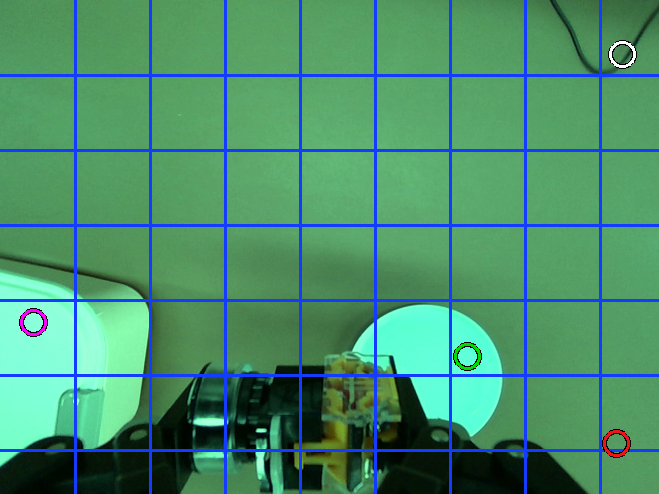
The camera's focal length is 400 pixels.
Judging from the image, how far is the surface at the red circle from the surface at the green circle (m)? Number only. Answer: 0.214
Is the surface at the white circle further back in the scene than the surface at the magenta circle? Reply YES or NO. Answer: YES
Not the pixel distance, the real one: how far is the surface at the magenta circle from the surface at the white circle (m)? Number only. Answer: 0.680
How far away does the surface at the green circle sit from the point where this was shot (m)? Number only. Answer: 0.485
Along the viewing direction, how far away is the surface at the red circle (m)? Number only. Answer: 0.488
